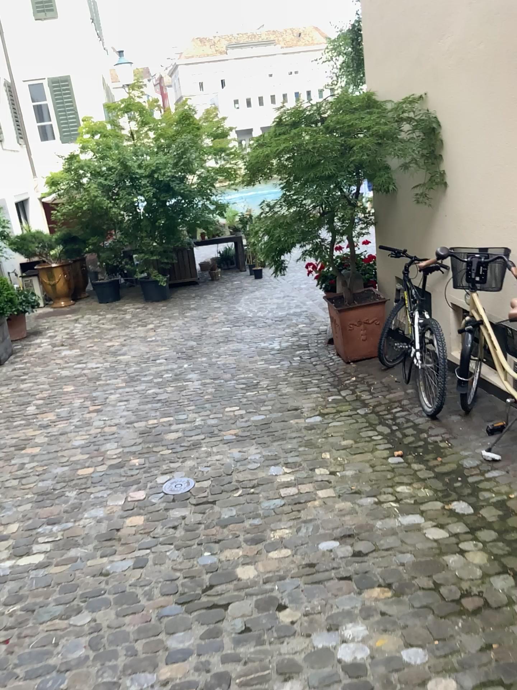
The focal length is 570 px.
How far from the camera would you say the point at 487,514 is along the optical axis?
9.09 ft

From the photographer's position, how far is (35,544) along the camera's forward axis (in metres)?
2.94

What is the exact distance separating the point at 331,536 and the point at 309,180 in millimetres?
2789

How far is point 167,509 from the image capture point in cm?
314

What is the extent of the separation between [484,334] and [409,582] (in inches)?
65.0

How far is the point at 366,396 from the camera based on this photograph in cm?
450

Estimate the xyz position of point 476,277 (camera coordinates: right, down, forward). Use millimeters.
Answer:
(1319, -359, 3459)

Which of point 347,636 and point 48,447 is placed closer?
point 347,636

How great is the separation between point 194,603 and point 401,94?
4216 mm

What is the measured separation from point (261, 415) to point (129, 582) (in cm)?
199

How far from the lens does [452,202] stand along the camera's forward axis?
4.12m

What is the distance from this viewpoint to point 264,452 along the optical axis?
373cm

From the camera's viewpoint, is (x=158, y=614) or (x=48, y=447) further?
(x=48, y=447)

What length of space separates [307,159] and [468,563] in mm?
3103

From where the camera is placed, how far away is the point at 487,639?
2033 mm

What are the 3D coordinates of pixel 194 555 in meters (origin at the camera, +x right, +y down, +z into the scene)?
(-0.30, 1.02, 2.70)

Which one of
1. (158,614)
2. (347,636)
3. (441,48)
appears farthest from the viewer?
(441,48)

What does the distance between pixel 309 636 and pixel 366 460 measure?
145 centimetres

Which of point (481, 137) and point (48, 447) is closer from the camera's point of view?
point (481, 137)

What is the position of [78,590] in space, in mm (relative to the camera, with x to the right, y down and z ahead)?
(-794, 1119, 2547)

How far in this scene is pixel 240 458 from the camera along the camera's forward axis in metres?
3.69

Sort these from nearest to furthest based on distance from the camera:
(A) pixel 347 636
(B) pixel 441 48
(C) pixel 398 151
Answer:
(A) pixel 347 636 < (B) pixel 441 48 < (C) pixel 398 151

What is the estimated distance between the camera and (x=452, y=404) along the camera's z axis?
4.03 meters
